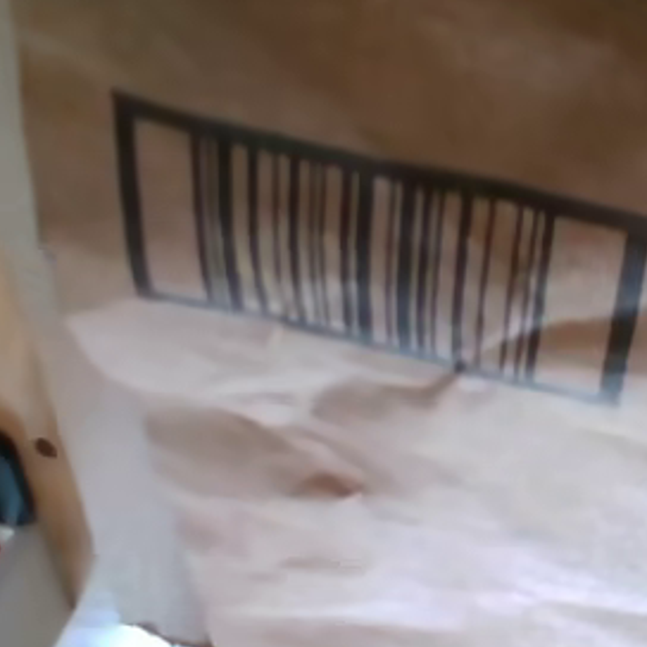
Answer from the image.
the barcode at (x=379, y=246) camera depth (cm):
20.1
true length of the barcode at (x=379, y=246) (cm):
7.7
